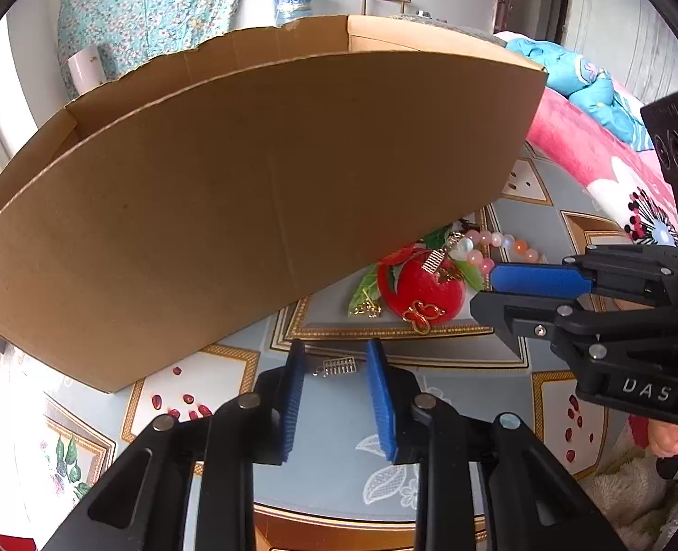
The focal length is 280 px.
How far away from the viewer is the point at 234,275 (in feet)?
0.325

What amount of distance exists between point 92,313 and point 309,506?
11.1 centimetres

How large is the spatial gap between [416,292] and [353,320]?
3.7 centimetres

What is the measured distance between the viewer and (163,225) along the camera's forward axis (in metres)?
0.066

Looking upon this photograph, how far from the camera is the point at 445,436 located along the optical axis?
2.39 inches

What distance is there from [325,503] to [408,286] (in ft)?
0.372

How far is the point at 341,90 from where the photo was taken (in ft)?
0.207

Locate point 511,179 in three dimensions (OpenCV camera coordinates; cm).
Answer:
(15.4, -8.6, 20.6)

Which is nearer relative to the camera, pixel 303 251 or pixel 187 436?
pixel 187 436

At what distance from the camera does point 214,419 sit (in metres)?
0.066

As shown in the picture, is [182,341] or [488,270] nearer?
[182,341]

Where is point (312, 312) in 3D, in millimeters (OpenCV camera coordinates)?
(-13, 18, 139)

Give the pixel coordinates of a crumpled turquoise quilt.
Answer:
(575, 73)

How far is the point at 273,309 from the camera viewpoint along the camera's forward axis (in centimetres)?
13.5

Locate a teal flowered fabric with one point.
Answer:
(148,9)

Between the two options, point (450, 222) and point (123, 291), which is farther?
point (450, 222)

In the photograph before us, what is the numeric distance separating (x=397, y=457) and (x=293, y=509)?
0.062 m

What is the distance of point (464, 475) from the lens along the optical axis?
0.048 meters

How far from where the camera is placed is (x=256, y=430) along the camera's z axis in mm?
65
